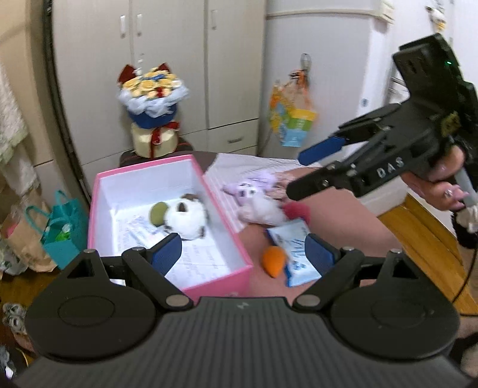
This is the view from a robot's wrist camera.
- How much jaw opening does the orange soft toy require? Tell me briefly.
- Roughly 42 millimetres.
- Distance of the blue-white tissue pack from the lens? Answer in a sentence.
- The camera is 373 millimetres from the blue-white tissue pack.
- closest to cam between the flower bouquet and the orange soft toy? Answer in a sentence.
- It's the orange soft toy.
